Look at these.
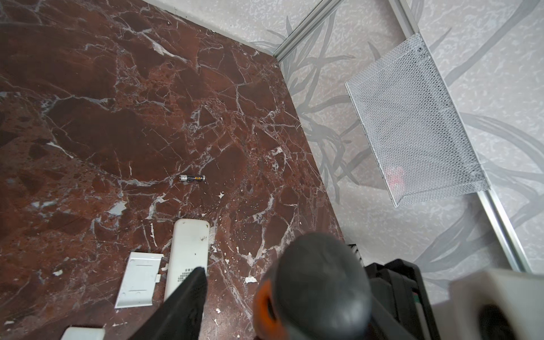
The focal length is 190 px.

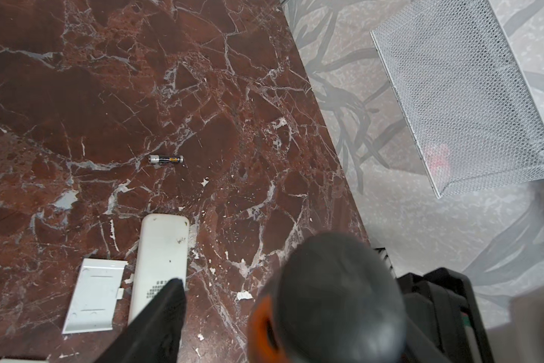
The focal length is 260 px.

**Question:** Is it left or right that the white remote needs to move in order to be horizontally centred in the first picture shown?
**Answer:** right

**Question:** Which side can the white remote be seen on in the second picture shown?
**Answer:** left

